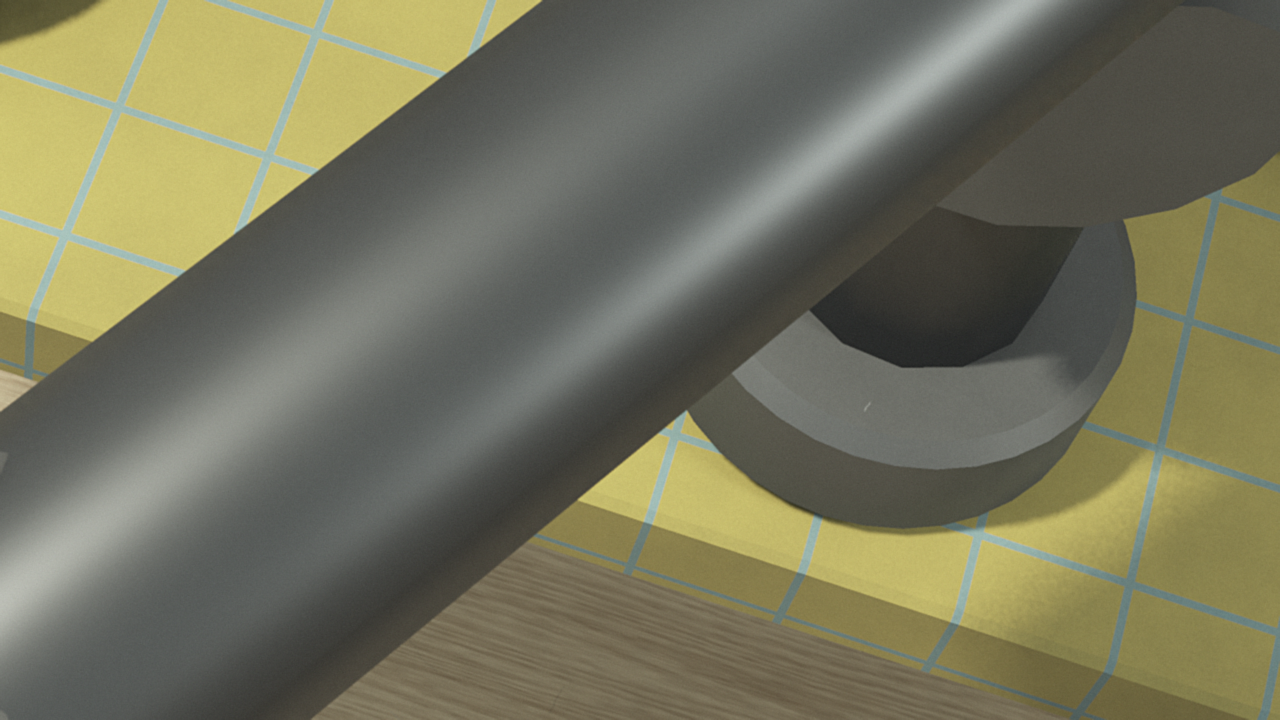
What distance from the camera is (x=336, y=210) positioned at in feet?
1.429

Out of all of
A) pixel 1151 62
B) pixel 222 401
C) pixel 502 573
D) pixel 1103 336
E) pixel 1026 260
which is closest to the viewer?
pixel 222 401

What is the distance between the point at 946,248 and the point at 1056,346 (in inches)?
2.23

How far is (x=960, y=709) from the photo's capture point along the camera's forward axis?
54.09 inches

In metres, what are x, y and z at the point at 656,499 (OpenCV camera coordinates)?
(0.003, 0.028, 0.696)

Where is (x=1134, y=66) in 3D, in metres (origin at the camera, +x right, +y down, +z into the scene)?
(0.079, -0.047, 0.565)

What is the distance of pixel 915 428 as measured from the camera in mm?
674

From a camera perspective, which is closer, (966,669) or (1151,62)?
(1151,62)

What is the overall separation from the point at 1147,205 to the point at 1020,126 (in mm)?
139

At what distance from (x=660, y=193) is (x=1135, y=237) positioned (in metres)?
0.324

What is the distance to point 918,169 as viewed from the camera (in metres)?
0.457

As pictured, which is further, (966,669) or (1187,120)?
(966,669)

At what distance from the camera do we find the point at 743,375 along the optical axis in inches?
26.61

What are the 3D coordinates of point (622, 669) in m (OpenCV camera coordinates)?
(-0.007, 0.119, 1.357)

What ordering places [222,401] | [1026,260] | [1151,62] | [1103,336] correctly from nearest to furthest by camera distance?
1. [222,401]
2. [1151,62]
3. [1026,260]
4. [1103,336]

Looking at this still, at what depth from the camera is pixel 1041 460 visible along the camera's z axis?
69.3 centimetres

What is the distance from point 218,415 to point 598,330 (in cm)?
4.8

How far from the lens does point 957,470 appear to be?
26.65 inches

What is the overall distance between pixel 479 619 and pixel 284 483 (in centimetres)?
94.2

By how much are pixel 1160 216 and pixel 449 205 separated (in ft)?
1.126

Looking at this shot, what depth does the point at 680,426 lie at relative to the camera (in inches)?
27.75

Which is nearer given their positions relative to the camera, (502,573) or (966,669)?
(966,669)

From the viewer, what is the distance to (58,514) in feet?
1.354
